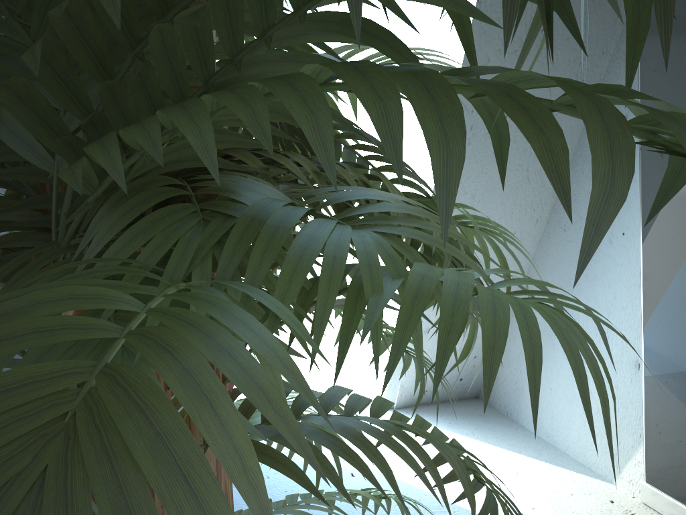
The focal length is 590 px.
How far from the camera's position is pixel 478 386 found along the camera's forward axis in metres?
2.56

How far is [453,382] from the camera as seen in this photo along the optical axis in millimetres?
2502

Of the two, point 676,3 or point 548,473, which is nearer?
point 676,3

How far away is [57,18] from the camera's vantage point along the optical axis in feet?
0.81

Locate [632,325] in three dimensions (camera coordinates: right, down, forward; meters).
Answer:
(0.79, 0.19, 1.63)

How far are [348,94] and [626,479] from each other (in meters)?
1.54

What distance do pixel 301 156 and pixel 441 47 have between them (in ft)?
4.37

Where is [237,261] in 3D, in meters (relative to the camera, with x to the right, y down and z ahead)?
(-0.05, 0.00, 0.30)

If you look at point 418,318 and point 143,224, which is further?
point 143,224

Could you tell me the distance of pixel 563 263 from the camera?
1926 millimetres

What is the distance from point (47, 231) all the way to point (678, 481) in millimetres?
1607

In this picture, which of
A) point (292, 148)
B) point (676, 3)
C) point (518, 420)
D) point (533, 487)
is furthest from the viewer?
point (518, 420)

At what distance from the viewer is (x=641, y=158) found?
1557 millimetres

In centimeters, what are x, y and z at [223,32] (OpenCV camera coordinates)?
(-5, -10, 27)

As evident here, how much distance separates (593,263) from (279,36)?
66.8 inches

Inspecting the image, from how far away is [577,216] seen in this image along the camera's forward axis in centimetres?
184

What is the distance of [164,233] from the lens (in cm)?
30

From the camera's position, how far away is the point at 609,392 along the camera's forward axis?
174cm

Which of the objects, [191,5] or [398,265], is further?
[191,5]

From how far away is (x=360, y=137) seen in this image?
0.54 metres

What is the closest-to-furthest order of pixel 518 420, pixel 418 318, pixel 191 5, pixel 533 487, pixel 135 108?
pixel 418 318, pixel 135 108, pixel 191 5, pixel 533 487, pixel 518 420

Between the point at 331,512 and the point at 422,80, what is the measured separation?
569 mm

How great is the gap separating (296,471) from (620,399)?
1568 millimetres
